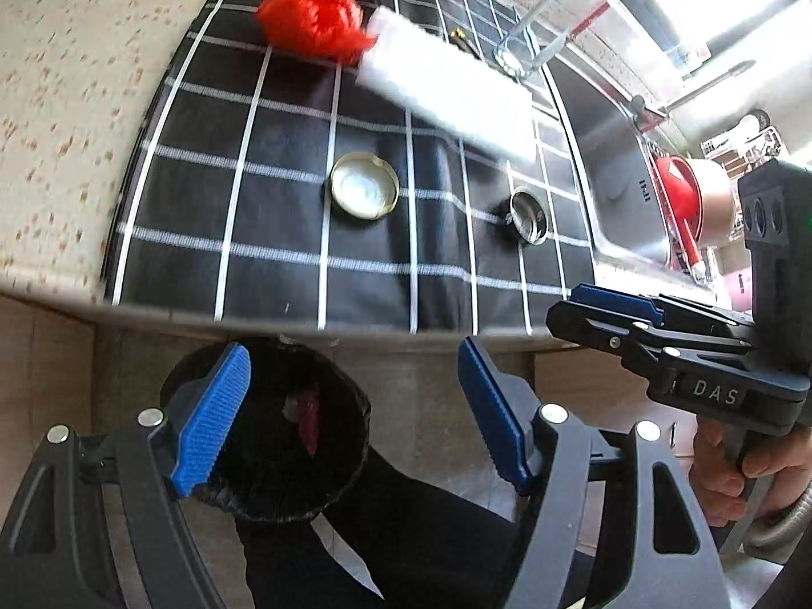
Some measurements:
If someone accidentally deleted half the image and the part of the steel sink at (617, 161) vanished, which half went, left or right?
right
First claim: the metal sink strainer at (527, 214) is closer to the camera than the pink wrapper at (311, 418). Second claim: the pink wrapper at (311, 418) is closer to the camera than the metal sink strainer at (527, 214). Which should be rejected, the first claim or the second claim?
the second claim
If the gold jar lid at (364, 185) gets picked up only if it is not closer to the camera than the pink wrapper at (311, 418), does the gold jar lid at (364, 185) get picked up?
no
